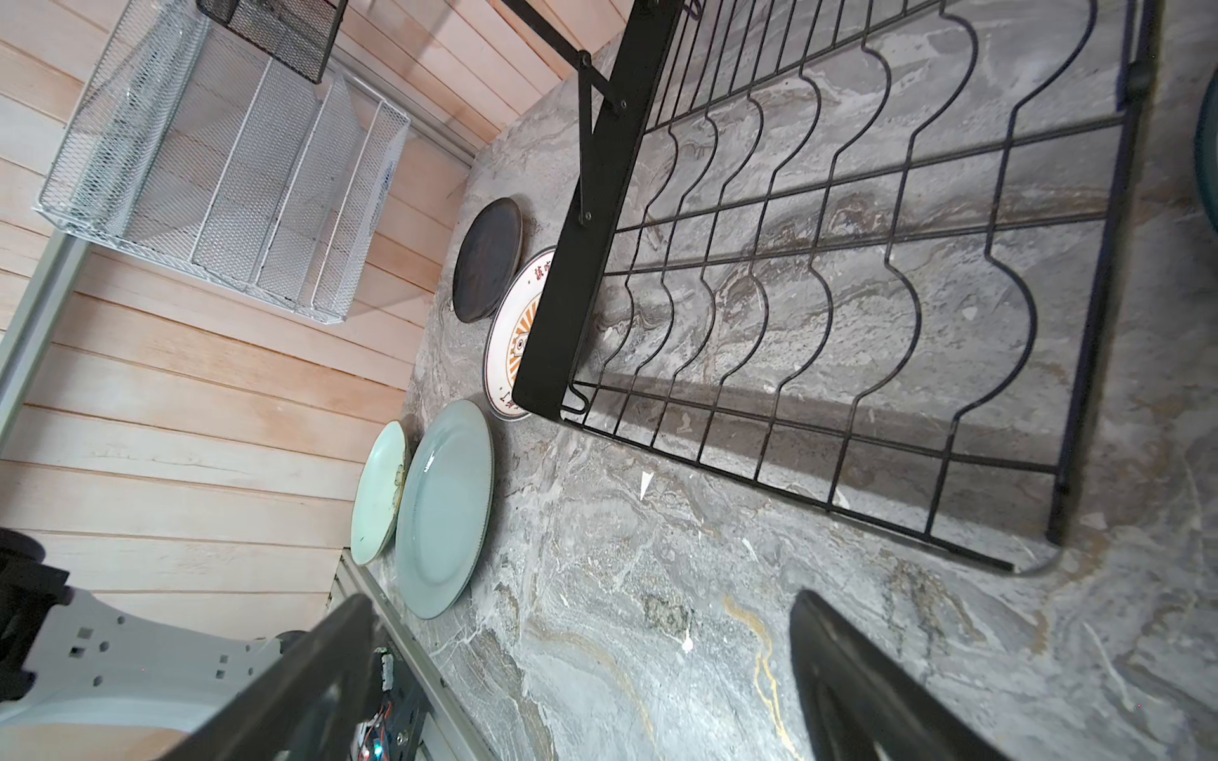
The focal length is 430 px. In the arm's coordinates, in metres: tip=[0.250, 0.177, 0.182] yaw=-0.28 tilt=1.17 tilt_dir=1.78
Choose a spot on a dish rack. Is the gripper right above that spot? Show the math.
Dish rack: at (822, 310)
Where the gripper would land: (845, 610)
Gap right in the image ≈ 0.027 m (as if seen from straight overhead; perspective puts the point's pixel left of the landing spot)
Gap up in the image ≈ 0.142 m
Image right, in the arm's axes = (cos(yaw), sin(yaw)) = (cos(-0.28), sin(-0.28)) = (0.961, -0.276)
Image up, in the arm's axes = (-sin(yaw), cos(yaw)) = (0.276, 0.961)
Move = gap right × image right + gap up × image up = 0.027 × (0.961, -0.276) + 0.142 × (0.276, 0.961) = (0.065, 0.129) m
Goal = tip + move = (0.250, 0.177) + (0.065, 0.129) = (0.315, 0.306) m
Length of the move = √(0.065² + 0.129²) = 0.144 m
Lined up (within 0.02 m)? 0.144 ≥ 0.02, so no
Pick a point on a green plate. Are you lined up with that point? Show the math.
Green plate: at (450, 479)
Where the gripper would land: (845, 610)
Gap right in the image ≈ -0.398 m
Gap up in the image ≈ 0.132 m
Image right, in the arm's axes = (cos(yaw), sin(yaw)) = (cos(-0.28), sin(-0.28)) = (0.961, -0.276)
Image up, in the arm's axes = (-sin(yaw), cos(yaw)) = (0.276, 0.961)
Move = gap right × image right + gap up × image up = -0.398 × (0.961, -0.276) + 0.132 × (0.276, 0.961) = (-0.346, 0.237) m
Goal = tip + move = (0.250, 0.177) + (-0.346, 0.237) = (-0.096, 0.414) m
Length of the move = √((-0.346)² + 0.237²) = 0.419 m
Lined up (within 0.02 m)? 0.419 ≥ 0.02, so no
